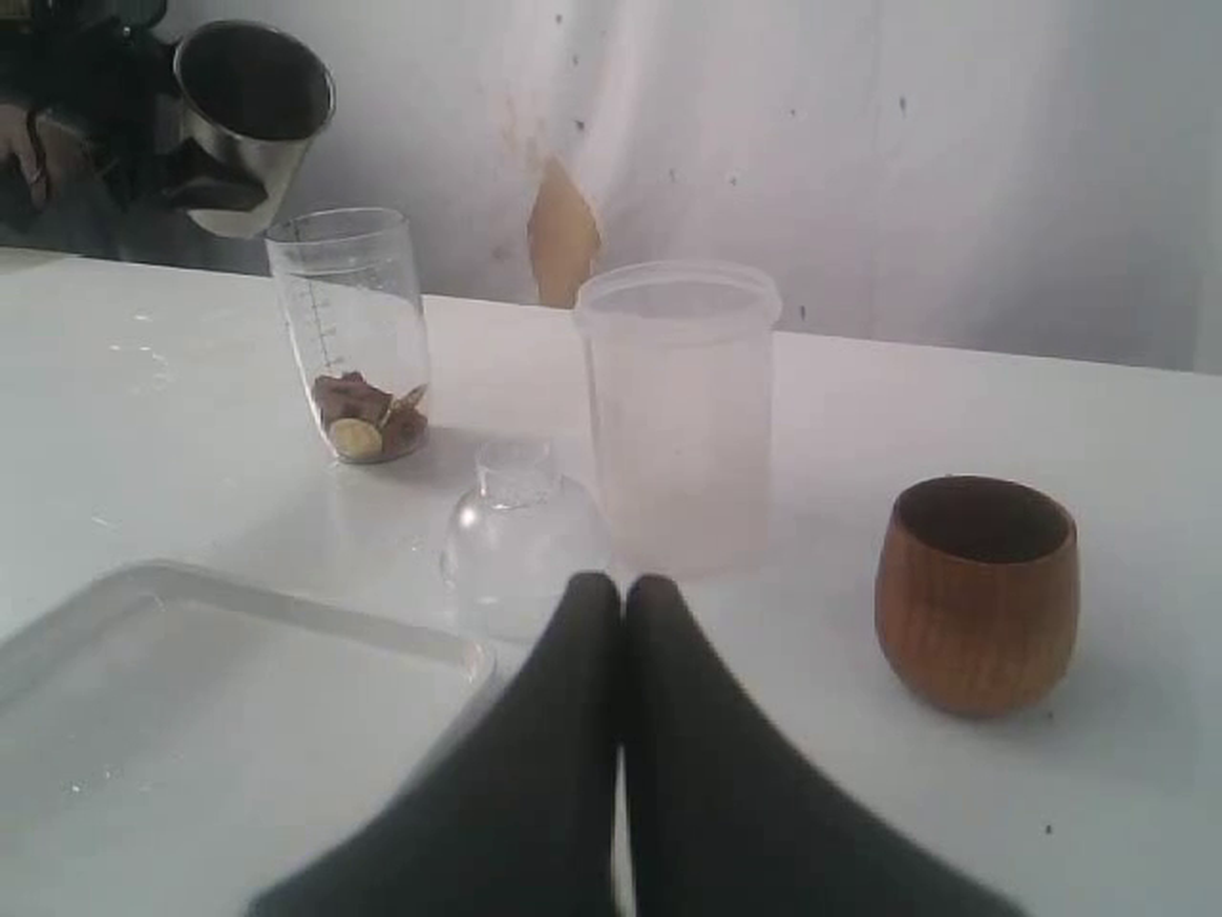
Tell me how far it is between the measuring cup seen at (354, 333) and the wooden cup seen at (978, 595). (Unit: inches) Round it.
15
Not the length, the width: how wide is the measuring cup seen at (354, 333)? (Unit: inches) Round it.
3
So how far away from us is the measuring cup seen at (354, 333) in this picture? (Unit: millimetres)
562
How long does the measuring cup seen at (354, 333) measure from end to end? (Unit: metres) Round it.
0.16
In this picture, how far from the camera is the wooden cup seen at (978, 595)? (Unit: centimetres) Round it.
35
